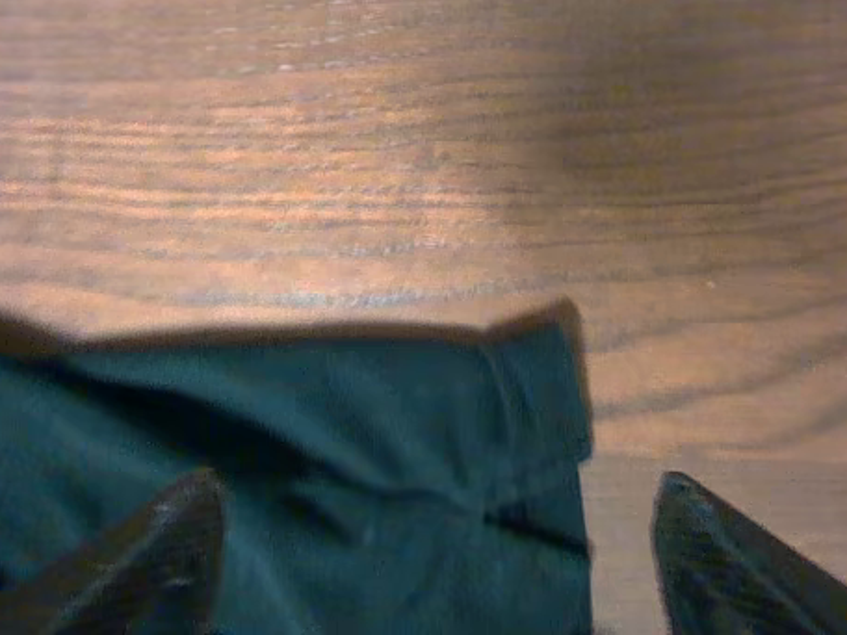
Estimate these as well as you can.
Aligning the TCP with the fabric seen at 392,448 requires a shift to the left.
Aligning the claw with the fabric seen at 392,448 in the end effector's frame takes 17 millimetres to the left and 68 millimetres down.
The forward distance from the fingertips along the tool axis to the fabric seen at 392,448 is 103 millimetres.
